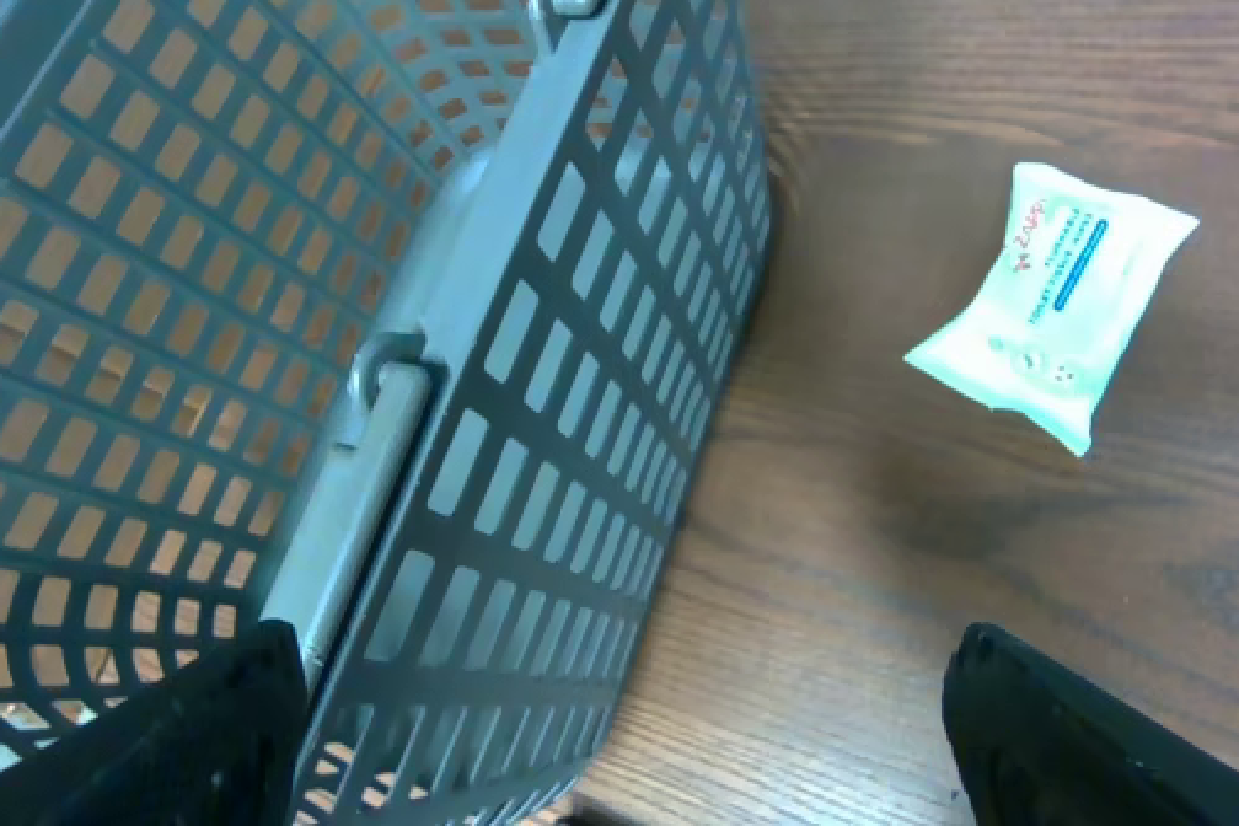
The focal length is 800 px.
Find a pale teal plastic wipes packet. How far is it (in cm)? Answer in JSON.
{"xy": [1023, 355], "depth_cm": 36.4}
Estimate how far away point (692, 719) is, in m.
0.39
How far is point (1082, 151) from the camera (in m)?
0.41
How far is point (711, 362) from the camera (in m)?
0.38
